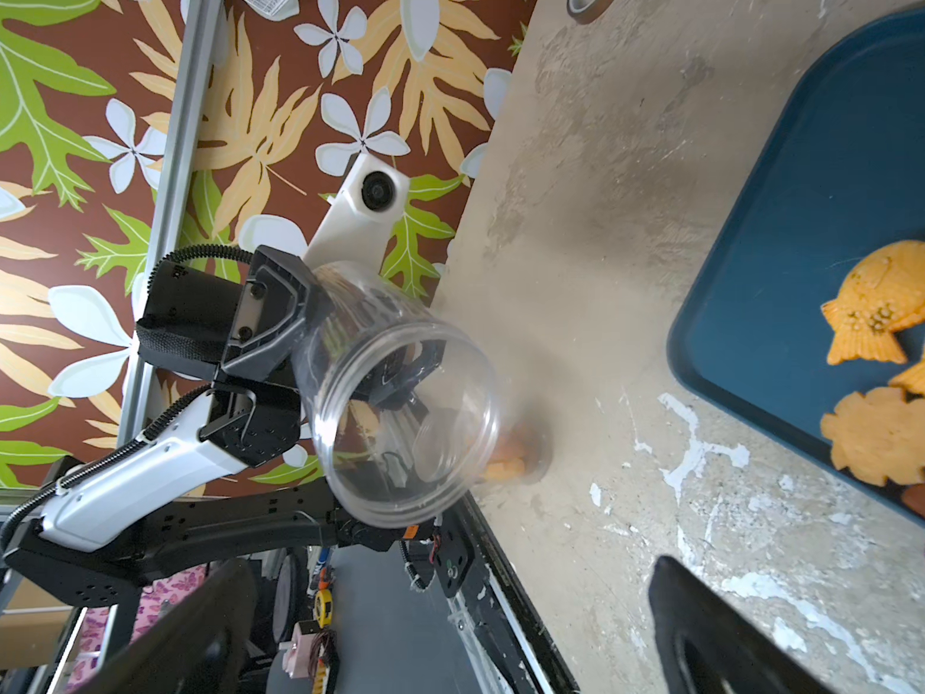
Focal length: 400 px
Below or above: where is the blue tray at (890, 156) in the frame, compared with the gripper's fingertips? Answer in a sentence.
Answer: The blue tray at (890, 156) appears above the gripper's fingertips in the frame.
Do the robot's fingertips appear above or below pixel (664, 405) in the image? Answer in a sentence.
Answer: The robot's fingertips appear below pixel (664, 405) in the image.
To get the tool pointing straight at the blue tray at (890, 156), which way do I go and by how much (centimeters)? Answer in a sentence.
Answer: Correction is 24.0 centimetres to the right and 8.1 centimetres up.
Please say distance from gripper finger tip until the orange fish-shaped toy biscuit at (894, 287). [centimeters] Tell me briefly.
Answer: Estimated at 25.7 centimetres.
